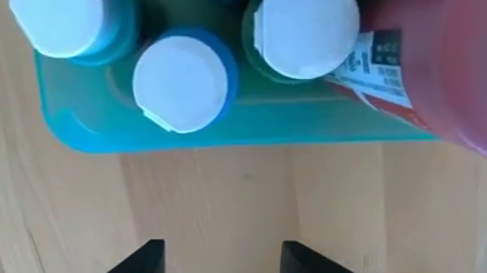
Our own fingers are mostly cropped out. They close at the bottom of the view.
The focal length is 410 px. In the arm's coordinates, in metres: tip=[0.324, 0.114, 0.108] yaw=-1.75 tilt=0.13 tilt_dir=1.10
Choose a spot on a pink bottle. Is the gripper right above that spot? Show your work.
Pink bottle: pixel (468, 61)
Spot straight below the gripper: (236, 153)
Offset right in the image ≈ 0.041 m
Offset up in the image ≈ 0.051 m
Image right, in the arm's axes = (cos(yaw), sin(yaw)) = (cos(-1.75), sin(-1.75)) = (-0.178, -0.984)
Image up, in the arm's axes = (-sin(yaw), cos(yaw)) = (0.984, -0.178)
Move = offset right × image right + offset up × image up = 0.041 × (-0.178, -0.984) + 0.051 × (0.984, -0.178) = (0.043, -0.049) m
New position = tip + move = (0.324, 0.114) + (0.043, -0.049) = (0.367, 0.065) m
Distance to move = √(0.043² + (-0.049)²) = 0.065 m
Lined up (within 0.02 m)? 0.065 ≥ 0.02, so no
